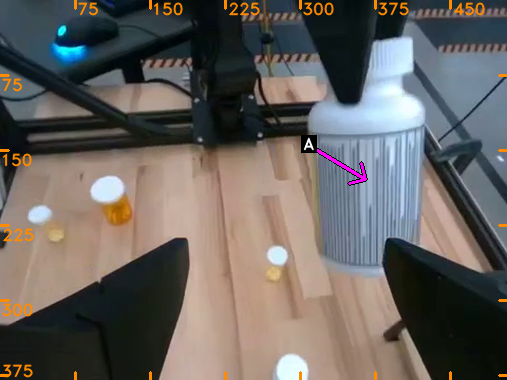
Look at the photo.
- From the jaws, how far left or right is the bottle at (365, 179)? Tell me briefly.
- It's 0.048m right.
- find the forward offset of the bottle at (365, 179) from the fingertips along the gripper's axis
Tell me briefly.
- Still 0.080m.
